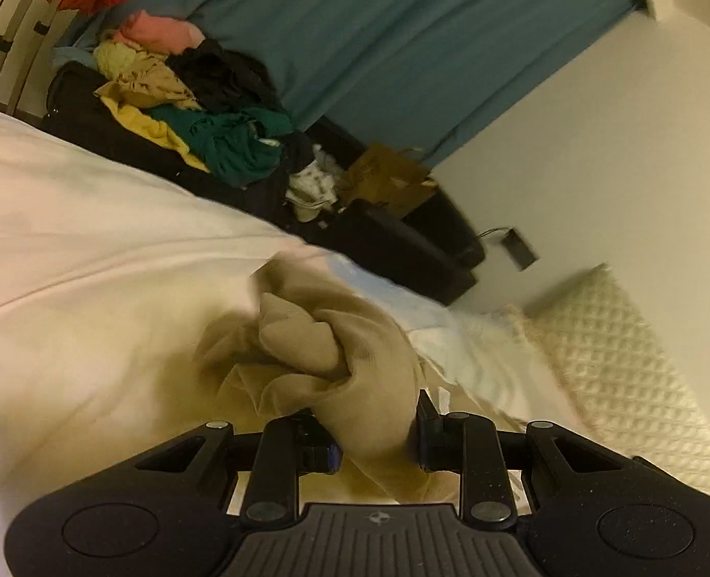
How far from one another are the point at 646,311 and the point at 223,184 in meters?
1.338

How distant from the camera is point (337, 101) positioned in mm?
1399

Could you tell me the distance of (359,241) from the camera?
1.018 m

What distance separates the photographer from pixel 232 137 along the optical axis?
912 millimetres

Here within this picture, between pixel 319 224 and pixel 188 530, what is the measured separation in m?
1.124

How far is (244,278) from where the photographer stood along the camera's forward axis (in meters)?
0.406

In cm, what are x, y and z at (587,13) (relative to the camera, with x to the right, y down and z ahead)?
(110.6, -139.0, 125.1)

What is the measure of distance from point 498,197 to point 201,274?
145.3 centimetres

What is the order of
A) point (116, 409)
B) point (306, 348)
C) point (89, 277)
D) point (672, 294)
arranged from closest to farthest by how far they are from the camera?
point (306, 348), point (116, 409), point (89, 277), point (672, 294)

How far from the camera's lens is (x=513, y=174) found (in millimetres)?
1511

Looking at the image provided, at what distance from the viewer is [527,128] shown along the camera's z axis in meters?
1.518

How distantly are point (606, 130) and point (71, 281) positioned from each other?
1.745 m

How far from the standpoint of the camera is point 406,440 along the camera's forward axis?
111 millimetres

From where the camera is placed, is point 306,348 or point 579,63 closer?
point 306,348

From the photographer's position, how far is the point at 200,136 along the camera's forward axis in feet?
2.790

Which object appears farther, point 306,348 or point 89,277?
point 89,277

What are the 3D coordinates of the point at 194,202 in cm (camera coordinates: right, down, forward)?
(-19.7, -10.7, 43.4)

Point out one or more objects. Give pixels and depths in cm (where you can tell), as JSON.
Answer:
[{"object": "teal curtain", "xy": [403, 53], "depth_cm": 130.5}, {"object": "tan garment", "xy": [320, 351]}, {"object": "quilted pillow", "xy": [623, 361], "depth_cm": 94.6}, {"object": "pale bedcover", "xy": [94, 269], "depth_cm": 26.7}]
